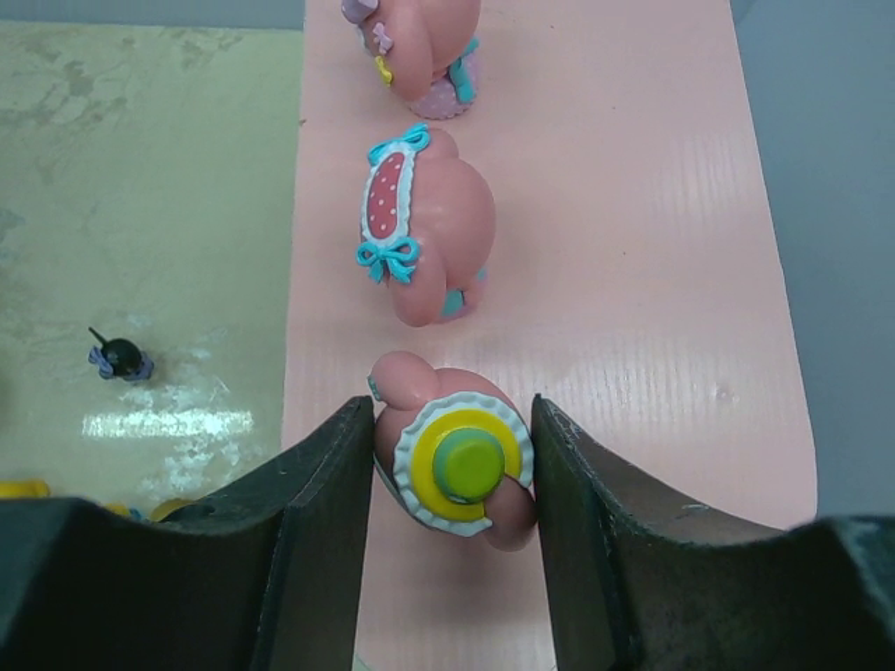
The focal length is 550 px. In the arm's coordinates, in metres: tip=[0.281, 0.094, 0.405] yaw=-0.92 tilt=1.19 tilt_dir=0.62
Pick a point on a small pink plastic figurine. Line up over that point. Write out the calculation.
Small pink plastic figurine: at (455, 455)
Spot straight below the gripper: (453, 410)
Gap right in the image ≈ -0.002 m
Gap up in the image ≈ -0.015 m
Image right, in the arm's axes = (cos(yaw), sin(yaw)) = (cos(-0.92), sin(-0.92)) = (0.606, -0.796)
Image up, in the arm's axes = (-sin(yaw), cos(yaw)) = (0.796, 0.606)
Move = gap right × image right + gap up × image up = -0.002 × (0.606, -0.796) + (-0.015) × (0.796, 0.606) = (-0.013, -0.007) m
Target = tip + move = (0.281, 0.094) + (-0.013, -0.007) = (0.268, 0.087) m
Length of the move = √((-0.013)² + (-0.007)²) = 0.015 m
Lined up before the move (within 0.02 m)? 0.015 < 0.02, so yes
